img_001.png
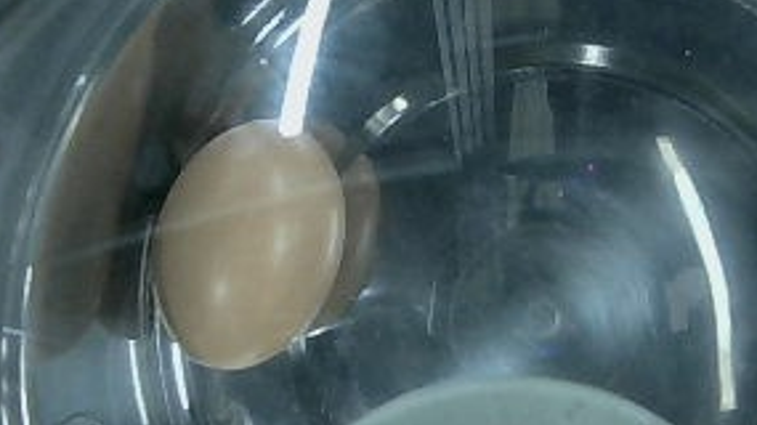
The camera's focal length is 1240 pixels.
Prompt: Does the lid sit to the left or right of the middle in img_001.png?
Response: Left.

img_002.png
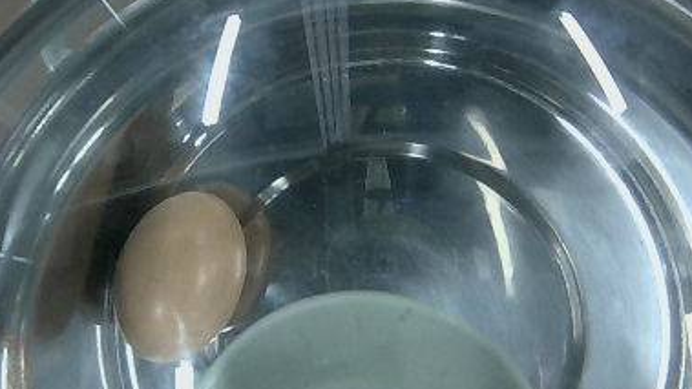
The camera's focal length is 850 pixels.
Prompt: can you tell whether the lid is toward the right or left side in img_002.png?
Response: Right.

